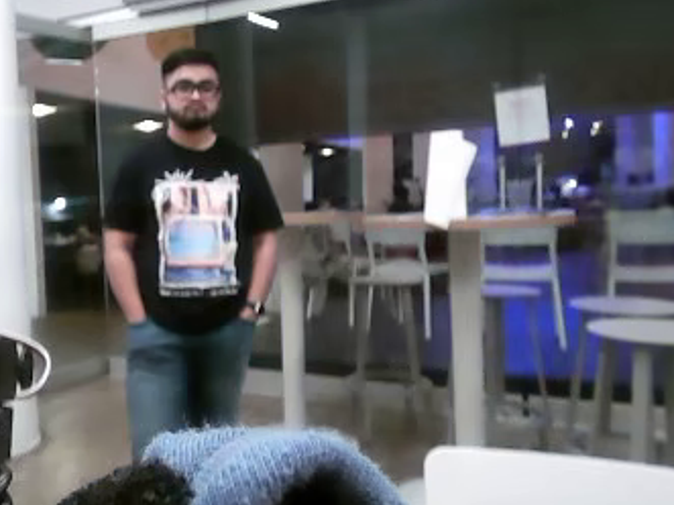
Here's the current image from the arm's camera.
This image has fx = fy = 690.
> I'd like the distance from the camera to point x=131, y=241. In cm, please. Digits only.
172
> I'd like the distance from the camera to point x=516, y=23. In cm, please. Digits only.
305
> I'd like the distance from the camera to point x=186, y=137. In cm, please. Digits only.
171
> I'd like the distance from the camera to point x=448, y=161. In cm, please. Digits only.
206
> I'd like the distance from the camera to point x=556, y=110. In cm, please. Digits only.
309
